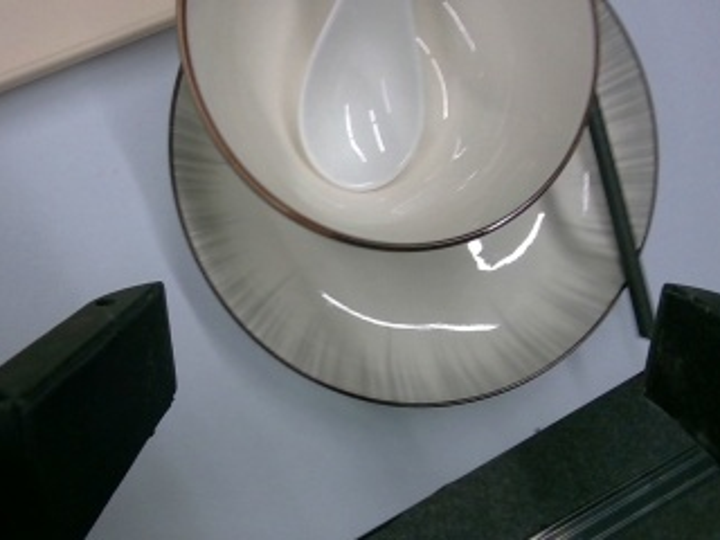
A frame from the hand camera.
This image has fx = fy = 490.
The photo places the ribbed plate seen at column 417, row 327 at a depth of 19.9 centimeters.
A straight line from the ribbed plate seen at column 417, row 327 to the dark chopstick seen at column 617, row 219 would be 8.7 centimeters long.
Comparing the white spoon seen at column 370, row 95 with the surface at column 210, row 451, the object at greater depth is the surface at column 210, row 451.
